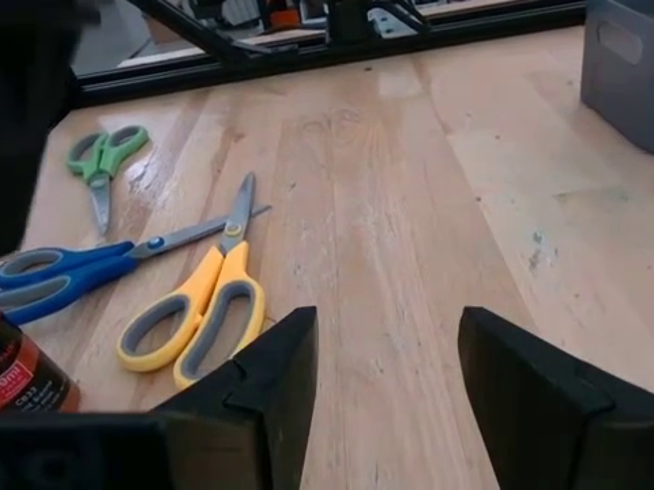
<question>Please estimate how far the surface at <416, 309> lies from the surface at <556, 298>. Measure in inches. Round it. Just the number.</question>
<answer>3</answer>
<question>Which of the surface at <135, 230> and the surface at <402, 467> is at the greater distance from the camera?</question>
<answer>surface at <135, 230></answer>
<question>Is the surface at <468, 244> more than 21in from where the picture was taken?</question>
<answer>No.</answer>
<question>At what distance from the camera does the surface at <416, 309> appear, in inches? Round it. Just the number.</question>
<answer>9</answer>
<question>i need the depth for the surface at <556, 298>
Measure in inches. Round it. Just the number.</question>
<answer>9</answer>
